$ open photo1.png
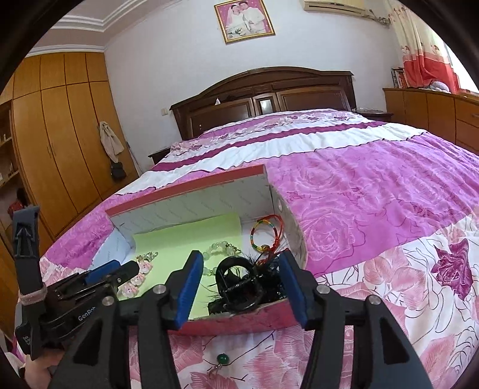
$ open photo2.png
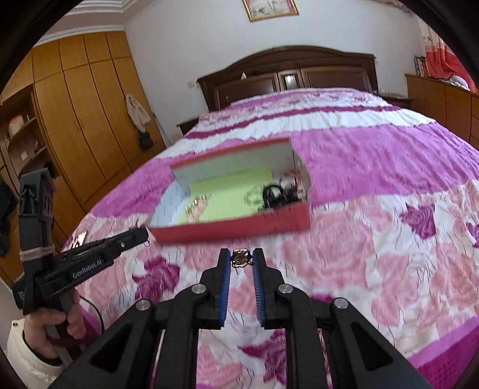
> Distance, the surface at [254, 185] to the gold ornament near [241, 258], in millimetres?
Roughly 264 millimetres
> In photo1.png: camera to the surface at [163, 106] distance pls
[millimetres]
Roughly 1814 millimetres
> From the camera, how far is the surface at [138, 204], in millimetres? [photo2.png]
Roughly 476 millimetres
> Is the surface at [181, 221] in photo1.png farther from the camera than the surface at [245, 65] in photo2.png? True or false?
False
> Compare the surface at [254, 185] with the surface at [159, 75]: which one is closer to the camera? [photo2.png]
The surface at [254, 185]
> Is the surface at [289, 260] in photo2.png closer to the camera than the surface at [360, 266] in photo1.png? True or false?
False
